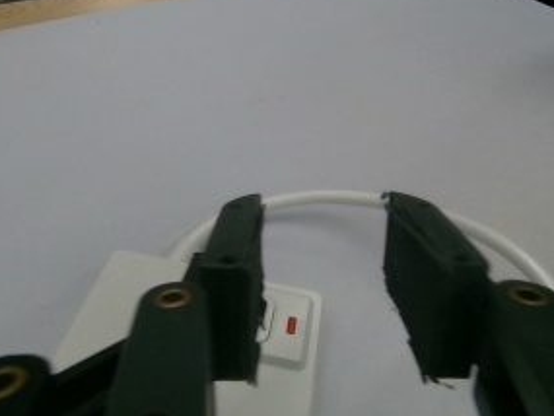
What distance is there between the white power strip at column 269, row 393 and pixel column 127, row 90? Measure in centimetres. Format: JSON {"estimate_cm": 22.1}
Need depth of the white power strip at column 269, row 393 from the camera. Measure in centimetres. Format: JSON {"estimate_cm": 13.4}
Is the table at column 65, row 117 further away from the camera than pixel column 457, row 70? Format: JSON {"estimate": false}
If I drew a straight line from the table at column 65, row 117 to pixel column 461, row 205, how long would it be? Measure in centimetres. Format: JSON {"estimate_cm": 23.9}
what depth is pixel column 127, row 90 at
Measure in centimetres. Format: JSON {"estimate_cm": 27.8}
